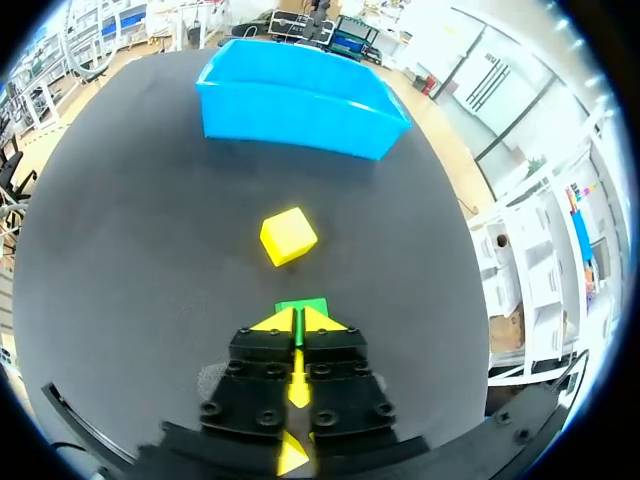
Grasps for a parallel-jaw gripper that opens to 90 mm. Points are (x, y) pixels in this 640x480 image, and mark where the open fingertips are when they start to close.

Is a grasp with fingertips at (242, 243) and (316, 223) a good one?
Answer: Yes

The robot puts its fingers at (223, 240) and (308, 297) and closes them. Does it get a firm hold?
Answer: No

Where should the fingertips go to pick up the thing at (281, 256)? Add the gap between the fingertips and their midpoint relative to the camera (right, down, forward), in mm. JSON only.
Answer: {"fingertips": [[254, 254], [314, 229]], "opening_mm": 53, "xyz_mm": [-17, 6, 164]}

